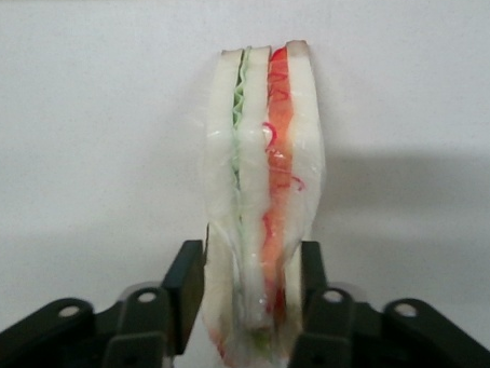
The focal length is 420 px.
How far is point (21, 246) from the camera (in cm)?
23.8
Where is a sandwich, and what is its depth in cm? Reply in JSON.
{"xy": [263, 187], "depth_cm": 16.4}
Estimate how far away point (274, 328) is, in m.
0.157
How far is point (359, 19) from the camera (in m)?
0.224
